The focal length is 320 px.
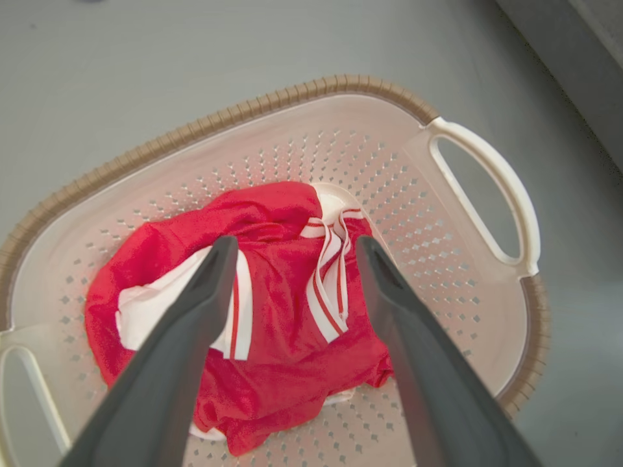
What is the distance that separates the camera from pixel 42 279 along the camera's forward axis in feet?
0.610

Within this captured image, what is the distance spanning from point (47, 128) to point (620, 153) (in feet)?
2.050

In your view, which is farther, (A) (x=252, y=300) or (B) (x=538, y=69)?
(B) (x=538, y=69)

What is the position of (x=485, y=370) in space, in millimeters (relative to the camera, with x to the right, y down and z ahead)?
(109, 86, 199)

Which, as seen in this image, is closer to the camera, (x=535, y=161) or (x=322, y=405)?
(x=322, y=405)

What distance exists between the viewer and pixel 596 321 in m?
0.349

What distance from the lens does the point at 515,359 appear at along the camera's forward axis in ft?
0.611

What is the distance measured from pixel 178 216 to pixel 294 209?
9.5 centimetres

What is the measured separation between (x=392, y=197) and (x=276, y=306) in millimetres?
132

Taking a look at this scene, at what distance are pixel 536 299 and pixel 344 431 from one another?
160mm

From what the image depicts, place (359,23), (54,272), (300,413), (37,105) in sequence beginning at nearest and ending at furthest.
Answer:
(54,272) < (300,413) < (37,105) < (359,23)

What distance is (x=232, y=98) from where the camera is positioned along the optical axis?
0.357 meters

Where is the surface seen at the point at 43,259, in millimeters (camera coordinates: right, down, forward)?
(-161, 16, 183)

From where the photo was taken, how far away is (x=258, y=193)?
0.267 m

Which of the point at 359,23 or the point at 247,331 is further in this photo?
the point at 359,23

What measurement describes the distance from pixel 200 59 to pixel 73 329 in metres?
0.312

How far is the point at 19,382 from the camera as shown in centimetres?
28.0

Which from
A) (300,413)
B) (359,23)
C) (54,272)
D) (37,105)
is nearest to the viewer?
(54,272)

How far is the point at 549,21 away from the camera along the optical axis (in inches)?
12.25

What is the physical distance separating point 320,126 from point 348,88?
36 mm

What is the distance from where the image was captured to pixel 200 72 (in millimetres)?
358

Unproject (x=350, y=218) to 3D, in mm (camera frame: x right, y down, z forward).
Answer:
(38, -15, 307)

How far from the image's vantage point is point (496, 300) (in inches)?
8.25
